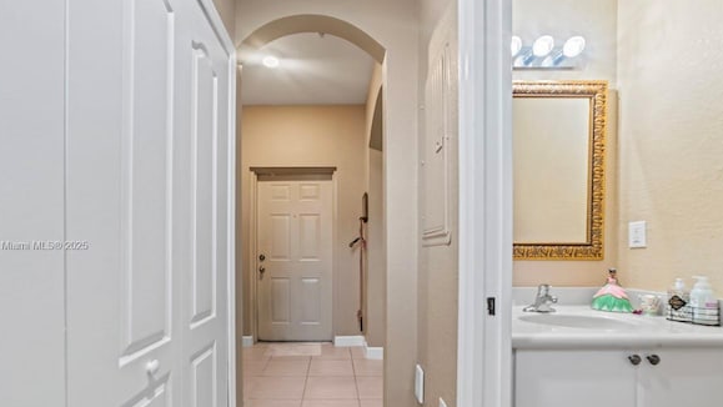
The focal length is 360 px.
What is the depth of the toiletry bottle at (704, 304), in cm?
129.6
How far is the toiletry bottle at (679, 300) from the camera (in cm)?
138.4
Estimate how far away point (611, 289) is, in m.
1.631
